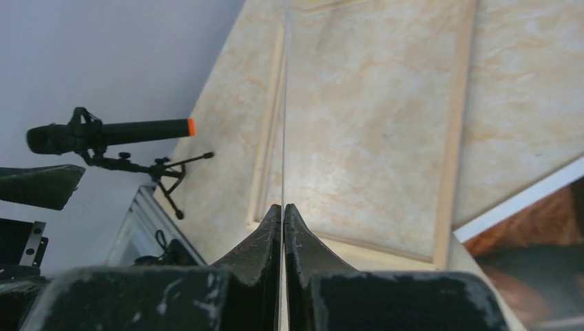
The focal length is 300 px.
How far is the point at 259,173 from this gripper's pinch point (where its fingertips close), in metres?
0.43

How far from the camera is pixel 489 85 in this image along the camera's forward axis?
0.39 m

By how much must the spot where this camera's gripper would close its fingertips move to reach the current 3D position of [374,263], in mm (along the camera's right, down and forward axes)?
(119, 113, 267)

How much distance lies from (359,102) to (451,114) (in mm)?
140

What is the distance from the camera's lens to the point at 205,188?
658 mm

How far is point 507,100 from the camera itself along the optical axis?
37.2 centimetres

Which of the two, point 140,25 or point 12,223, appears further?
point 140,25

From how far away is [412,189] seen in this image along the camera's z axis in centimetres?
42.0

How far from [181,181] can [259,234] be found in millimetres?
633

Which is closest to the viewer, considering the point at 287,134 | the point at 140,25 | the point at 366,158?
the point at 366,158

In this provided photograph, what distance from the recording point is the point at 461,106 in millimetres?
396

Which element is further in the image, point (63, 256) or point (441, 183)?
point (63, 256)

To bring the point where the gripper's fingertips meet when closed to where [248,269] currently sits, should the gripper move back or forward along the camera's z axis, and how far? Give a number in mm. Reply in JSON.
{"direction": "back", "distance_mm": 79}

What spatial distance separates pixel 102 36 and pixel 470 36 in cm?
64.0

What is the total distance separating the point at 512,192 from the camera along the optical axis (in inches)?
14.01

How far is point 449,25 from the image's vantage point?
423 millimetres

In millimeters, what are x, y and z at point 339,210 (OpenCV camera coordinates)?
(75, 69, 477)

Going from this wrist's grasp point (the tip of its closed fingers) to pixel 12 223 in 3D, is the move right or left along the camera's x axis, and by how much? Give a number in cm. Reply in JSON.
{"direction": "left", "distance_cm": 25.2}

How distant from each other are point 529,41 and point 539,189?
0.19 metres

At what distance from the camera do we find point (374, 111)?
1.538 ft

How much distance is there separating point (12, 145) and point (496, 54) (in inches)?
32.40

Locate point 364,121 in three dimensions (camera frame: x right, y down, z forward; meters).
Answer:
(0.115, -0.073, 0.475)

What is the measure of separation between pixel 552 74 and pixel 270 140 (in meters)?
0.42

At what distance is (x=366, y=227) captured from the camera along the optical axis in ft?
1.47

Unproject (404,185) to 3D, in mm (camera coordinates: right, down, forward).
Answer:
(161, 26, 427)

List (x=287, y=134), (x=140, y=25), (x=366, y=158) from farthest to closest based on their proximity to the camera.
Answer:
(x=140, y=25)
(x=287, y=134)
(x=366, y=158)

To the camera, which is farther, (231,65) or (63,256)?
(63,256)
